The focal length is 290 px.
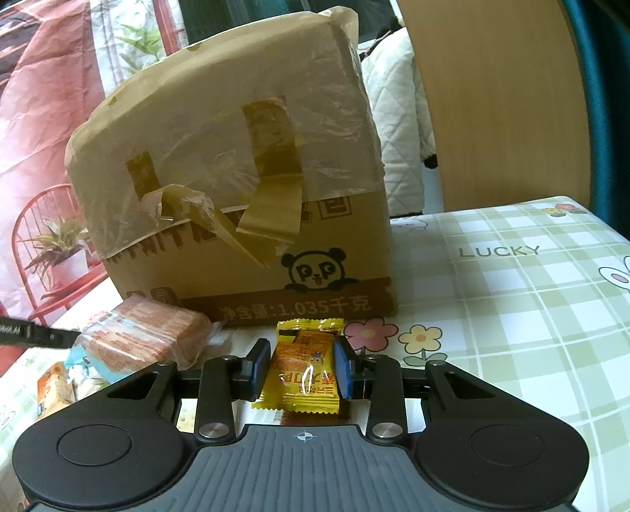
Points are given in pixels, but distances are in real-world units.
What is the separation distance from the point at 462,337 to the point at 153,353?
0.21m

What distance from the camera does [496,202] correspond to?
0.46 metres

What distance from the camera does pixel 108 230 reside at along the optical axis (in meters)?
0.24

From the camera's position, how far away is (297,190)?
174 mm

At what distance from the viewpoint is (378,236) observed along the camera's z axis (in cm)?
19.1

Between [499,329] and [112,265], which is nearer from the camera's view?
[499,329]

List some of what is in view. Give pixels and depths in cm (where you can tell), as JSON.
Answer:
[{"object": "brown cake", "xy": [150, 335], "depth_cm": 20.0}, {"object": "cardboard box", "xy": [244, 197]}, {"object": "wooden panel", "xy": [492, 99], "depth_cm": 35.9}, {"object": "yellow snack packet", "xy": [303, 370], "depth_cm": 13.3}, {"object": "orange snack", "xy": [51, 386]}]

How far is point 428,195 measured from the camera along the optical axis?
2.467 feet

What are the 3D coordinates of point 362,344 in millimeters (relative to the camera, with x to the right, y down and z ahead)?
(45, 49, 206)

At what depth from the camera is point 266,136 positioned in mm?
170

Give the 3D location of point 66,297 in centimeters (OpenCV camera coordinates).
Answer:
(-82.4, 7.7, 79.7)

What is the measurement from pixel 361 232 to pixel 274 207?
6.5 cm

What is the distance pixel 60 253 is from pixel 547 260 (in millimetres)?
1195

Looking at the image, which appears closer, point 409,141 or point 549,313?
point 549,313

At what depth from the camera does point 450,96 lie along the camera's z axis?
41.1 centimetres

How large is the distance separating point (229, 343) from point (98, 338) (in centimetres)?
11.3

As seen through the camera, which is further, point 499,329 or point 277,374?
point 499,329

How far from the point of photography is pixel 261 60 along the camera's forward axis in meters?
0.14
